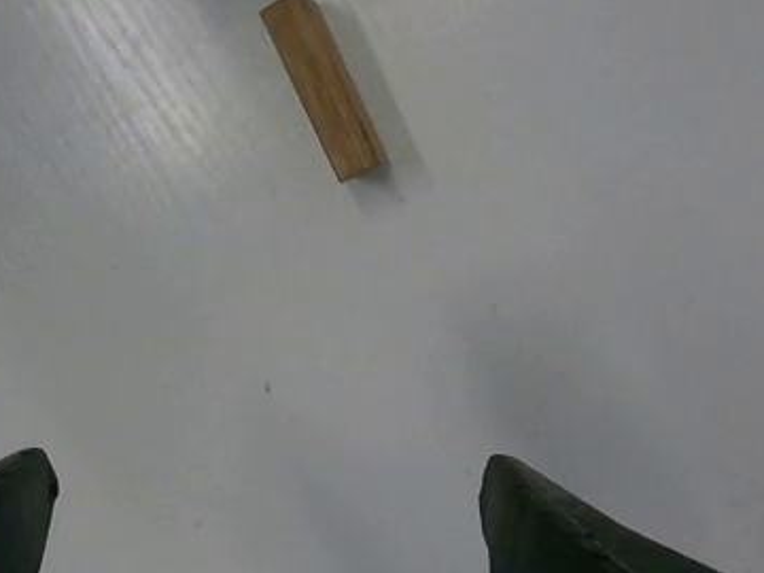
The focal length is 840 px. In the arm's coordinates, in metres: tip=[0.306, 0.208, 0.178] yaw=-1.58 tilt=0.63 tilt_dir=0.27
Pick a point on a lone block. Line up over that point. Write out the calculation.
Lone block: pixel (325, 90)
Spot straight below the gripper: (372, 297)
Error right in the image ≈ -0.013 m
Error up in the image ≈ 0.071 m
Image right, in the arm's axes = (cos(yaw), sin(yaw)) = (cos(-1.58), sin(-1.58)) = (-0.009, -1.000)
Image up, in the arm's axes = (-sin(yaw), cos(yaw)) = (1.000, -0.009)
Move = error right × image right + error up × image up = -0.013 × (-0.009, -1.000) + 0.071 × (1.000, -0.009) = (0.071, 0.012) m
Target = tip + move = (0.306, 0.208) + (0.071, 0.012) = (0.377, 0.220) m
Length of the move = √(0.071² + 0.012²) = 0.072 m
Already lined up (within 0.02 m)? 0.072 ≥ 0.02, so no
